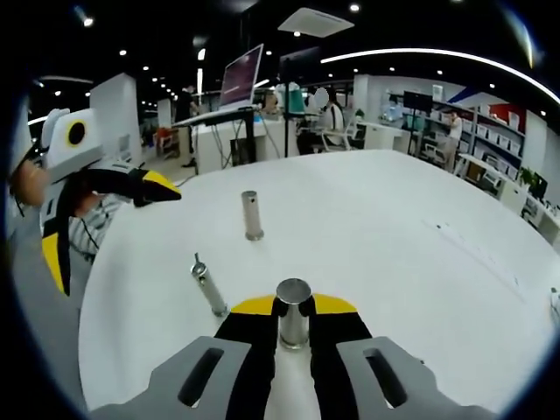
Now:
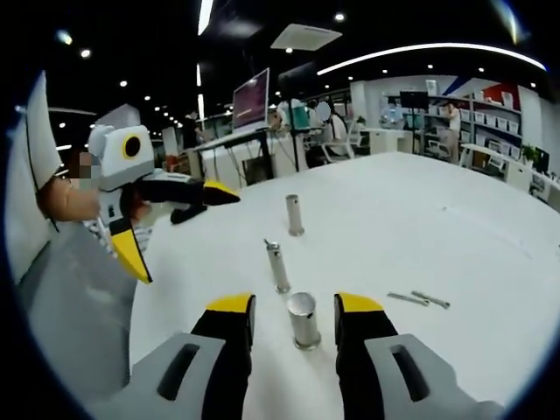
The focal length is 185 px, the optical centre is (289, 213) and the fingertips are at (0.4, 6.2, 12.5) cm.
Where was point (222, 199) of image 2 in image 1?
[163, 196]
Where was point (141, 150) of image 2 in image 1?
[85, 138]
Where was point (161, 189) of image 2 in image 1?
[106, 179]
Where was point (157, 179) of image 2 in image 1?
[102, 168]
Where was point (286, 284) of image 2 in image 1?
[222, 307]
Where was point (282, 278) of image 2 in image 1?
[216, 300]
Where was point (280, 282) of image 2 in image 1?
[215, 304]
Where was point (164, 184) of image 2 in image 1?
[109, 174]
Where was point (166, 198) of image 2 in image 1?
[110, 189]
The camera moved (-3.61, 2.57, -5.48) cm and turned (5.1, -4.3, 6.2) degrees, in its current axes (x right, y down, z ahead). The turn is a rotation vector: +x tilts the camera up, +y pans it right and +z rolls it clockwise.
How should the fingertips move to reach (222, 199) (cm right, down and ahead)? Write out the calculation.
In image 1: (163, 196)
Lens distortion: too large to triangulate
Estimated depth ≈ 20.9 cm
Right of the camera ≈ -8.0 cm
Down from the camera ≈ -1.6 cm
From the fingertips = (right, down, depth) - fingertips = (-8.0, -1.6, 20.9) - (0.4, 6.2, 12.5) = (-8.4, -7.8, 8.4) cm
Would closing now pinch that exact spot? no
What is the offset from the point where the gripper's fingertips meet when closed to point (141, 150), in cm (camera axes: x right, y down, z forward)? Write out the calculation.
In image 1: (85, 138)
Lens distortion: too large to triangulate
Estimated depth ≈ 15.4 cm
Right of the camera ≈ -17.3 cm
Down from the camera ≈ -7.2 cm
From the fingertips = (right, down, depth) - fingertips = (-17.3, -7.2, 15.4) - (0.4, 6.2, 12.5) = (-17.7, -13.4, 2.9) cm
Would closing now pinch that exact spot? no
